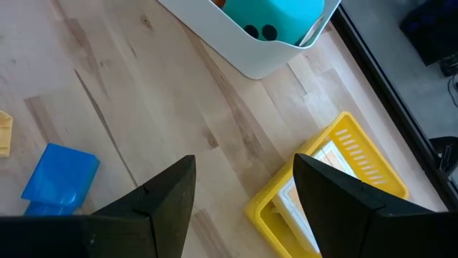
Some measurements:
Q: Measure the sideways offset of the small yellow tray near <362, 156> from the jaws. In cm, please. Answer in JSON. Use signs: + is right.
A: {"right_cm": 13.7}
Q: Measure the sideways offset of the blue block near <61, 180> from the jaws. In cm, please. Answer in JSON. Use signs: + is right.
A: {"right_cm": -12.4}
Q: How deep is the small yellow tray near <362, 156> relative to the fingertips, in the gripper's pointing direction (cm)? Answer in JSON.
A: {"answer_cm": 13.2}
Q: Estimate how much forward motion is left before the fingertips draw level with the blue block near <61, 180>. In cm, please. Answer in JSON.
A: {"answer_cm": 3.8}
Q: How much up or down, in gripper terms, separates the jaws' aim from the blue block near <61, 180> (cm)? Answer in JSON. Count down as positive.
A: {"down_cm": 3.3}
